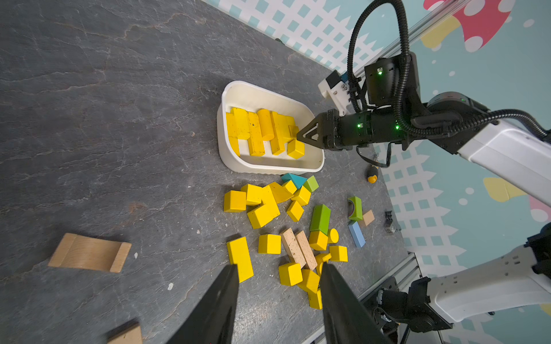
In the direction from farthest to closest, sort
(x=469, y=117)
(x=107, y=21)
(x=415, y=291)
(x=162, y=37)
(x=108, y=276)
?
(x=415, y=291) → (x=162, y=37) → (x=107, y=21) → (x=469, y=117) → (x=108, y=276)

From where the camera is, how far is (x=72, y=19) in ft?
0.931

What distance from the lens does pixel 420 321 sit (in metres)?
0.421

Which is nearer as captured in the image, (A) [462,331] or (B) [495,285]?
(B) [495,285]

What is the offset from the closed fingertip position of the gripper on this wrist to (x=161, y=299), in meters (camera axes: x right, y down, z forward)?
(-0.150, 0.110, 0.152)

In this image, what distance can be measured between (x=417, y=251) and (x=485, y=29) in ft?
2.326

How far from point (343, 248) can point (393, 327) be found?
272 millimetres

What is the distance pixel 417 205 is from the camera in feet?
2.339

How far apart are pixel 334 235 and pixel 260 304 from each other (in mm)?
211

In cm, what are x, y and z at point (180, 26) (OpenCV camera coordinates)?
(-20.1, -27.3, 39.6)

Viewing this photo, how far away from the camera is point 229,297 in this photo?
81 millimetres

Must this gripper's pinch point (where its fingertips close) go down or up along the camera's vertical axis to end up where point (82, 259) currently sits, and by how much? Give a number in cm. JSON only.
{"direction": "down", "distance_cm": 4.4}

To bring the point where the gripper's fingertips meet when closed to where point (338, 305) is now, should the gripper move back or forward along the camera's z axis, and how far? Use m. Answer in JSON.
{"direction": "back", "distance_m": 0.025}

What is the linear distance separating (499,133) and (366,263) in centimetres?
41.3

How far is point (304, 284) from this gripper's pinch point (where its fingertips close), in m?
0.312

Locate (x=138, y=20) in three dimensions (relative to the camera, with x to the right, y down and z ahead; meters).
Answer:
(-0.251, -0.247, 0.344)

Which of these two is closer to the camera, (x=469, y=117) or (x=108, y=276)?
(x=108, y=276)

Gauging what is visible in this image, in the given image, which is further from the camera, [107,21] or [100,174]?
[107,21]

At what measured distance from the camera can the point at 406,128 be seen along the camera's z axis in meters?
0.288

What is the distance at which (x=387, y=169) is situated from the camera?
797mm

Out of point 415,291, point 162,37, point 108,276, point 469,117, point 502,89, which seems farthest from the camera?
point 502,89

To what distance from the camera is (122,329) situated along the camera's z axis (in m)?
0.220

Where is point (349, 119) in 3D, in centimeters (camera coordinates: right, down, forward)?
(13.3, -8.4, 35.9)

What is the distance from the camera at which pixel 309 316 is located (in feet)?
1.220

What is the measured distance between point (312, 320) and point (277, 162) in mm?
305

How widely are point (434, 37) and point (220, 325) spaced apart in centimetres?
97.2

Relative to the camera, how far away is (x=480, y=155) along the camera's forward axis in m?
0.250
